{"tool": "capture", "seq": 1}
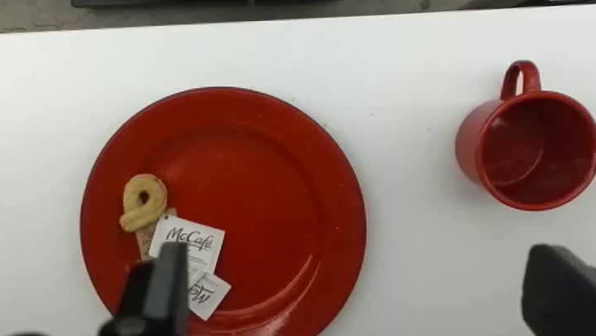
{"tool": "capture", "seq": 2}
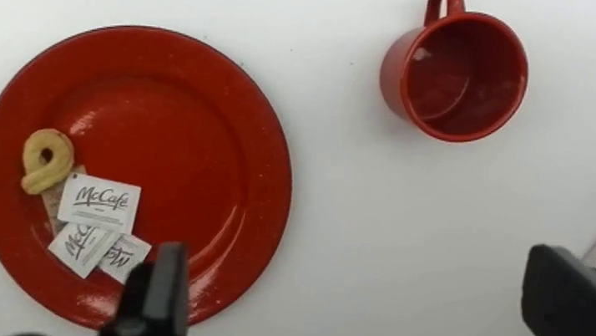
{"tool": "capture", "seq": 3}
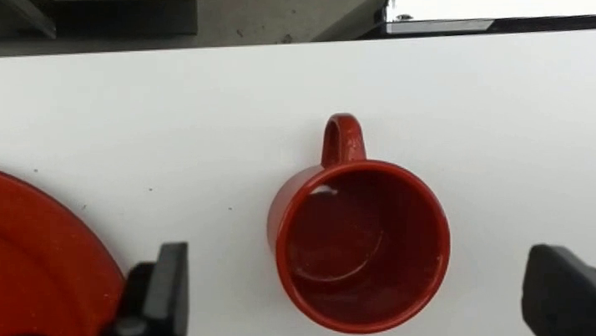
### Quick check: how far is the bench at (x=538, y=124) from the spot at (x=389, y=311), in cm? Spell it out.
Eighteen centimetres

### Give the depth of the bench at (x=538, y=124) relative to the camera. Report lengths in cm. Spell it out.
Forty-two centimetres

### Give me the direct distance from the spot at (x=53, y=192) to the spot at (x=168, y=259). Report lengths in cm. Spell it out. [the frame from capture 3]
Twenty-six centimetres

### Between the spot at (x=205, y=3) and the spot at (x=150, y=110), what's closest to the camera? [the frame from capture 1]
The spot at (x=150, y=110)

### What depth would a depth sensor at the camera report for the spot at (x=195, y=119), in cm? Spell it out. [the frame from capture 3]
Thirty-eight centimetres

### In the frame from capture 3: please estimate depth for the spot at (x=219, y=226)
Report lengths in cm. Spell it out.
Thirty-nine centimetres

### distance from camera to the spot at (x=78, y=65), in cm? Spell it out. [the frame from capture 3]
Thirty-seven centimetres

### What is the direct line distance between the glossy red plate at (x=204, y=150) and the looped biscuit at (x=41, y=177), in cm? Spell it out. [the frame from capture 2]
Fourteen centimetres

